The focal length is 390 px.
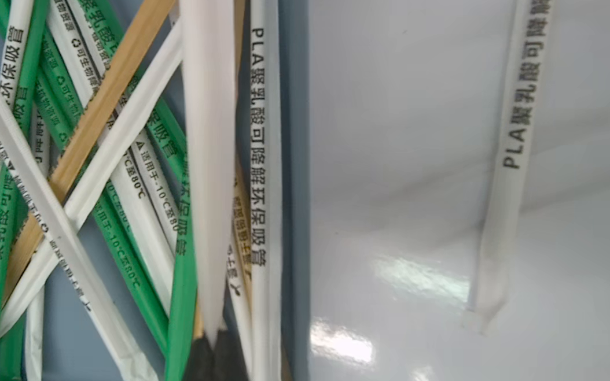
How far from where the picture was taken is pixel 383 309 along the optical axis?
18.2 centimetres

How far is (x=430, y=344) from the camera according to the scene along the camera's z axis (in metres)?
0.183

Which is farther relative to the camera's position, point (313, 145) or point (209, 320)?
point (313, 145)

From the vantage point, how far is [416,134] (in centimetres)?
17.2

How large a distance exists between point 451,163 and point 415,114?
2.3cm

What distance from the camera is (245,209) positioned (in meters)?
0.159

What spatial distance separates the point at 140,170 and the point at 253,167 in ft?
0.154

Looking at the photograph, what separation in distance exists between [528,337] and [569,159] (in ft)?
0.217

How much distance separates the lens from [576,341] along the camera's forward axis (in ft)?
0.600

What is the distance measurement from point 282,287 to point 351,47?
9.7 cm

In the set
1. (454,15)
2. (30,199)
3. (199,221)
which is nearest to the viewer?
(199,221)

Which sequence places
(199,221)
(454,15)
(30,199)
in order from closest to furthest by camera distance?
(199,221) → (30,199) → (454,15)

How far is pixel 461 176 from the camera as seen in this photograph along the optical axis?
175 mm

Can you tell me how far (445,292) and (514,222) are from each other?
0.036 metres

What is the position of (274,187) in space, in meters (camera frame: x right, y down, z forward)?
(-0.014, -0.002, 0.158)

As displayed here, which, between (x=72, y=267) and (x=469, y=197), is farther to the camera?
(x=469, y=197)

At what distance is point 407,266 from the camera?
0.588ft

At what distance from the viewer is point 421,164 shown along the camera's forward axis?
17.4 cm

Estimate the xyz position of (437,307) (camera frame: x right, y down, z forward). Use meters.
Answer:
(0.050, 0.043, 0.181)

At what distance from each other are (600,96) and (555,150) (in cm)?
2.3

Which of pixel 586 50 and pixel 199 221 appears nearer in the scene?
pixel 199 221

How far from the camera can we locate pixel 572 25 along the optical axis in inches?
6.60

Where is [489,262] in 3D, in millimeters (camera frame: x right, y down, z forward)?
(69, 25, 179)
